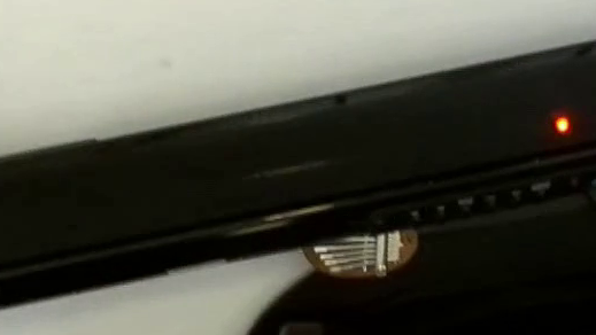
Give me the depth of the spot at column 521, row 147.
(A) 12.4 centimeters (B) 22.6 centimeters (C) 74.2 centimeters (D) 40.9 centimeters
Answer:
(D)
The spot at column 434, row 131 or the spot at column 403, row 286, which one's closer?
(A) the spot at column 434, row 131 (B) the spot at column 403, row 286
Answer:
(A)
What's the distance from my viewpoint to the spot at column 240, row 243?
(A) 89.9 centimeters (B) 19.6 centimeters (C) 192.3 centimeters (D) 42.0 centimeters
Answer:
(D)
how far between the spot at column 265, row 321 and the spot at column 589, row 147
(A) 217.7 centimeters (B) 24.1 centimeters (C) 104.6 centimeters (D) 50.3 centimeters
Answer:
(B)
Range to the spot at column 589, row 147?
(A) 64.5 centimeters (B) 102.6 centimeters (C) 40.5 centimeters (D) 163.2 centimeters
Answer:
(C)
